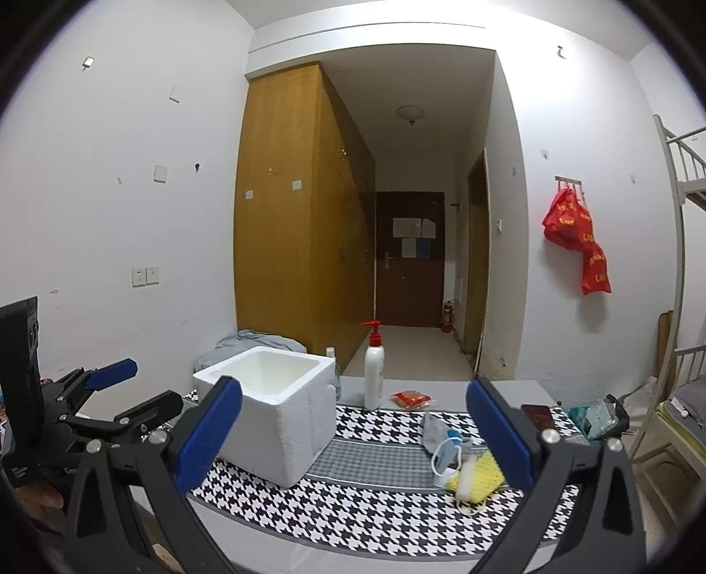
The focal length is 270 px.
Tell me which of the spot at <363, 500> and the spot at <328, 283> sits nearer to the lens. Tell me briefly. Closer: the spot at <363, 500>
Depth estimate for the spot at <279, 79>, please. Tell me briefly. Roughly 147 cm.
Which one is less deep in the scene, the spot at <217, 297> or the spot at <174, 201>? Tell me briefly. The spot at <174, 201> is nearer.
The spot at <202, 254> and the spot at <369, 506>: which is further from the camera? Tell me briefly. The spot at <202, 254>, I'd say.
